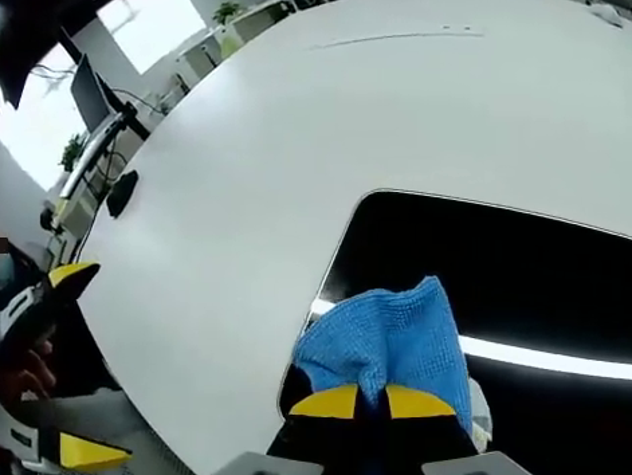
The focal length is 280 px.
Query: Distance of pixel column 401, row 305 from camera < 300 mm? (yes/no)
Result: yes
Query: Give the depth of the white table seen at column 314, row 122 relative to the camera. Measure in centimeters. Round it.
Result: ~28 cm
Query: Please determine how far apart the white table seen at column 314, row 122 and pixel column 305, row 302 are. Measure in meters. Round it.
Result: ~0.19 m
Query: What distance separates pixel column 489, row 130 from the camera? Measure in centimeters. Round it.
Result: ~19 cm
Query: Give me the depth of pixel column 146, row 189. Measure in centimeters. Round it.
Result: ~40 cm
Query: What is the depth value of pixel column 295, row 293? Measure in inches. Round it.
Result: ~7 in
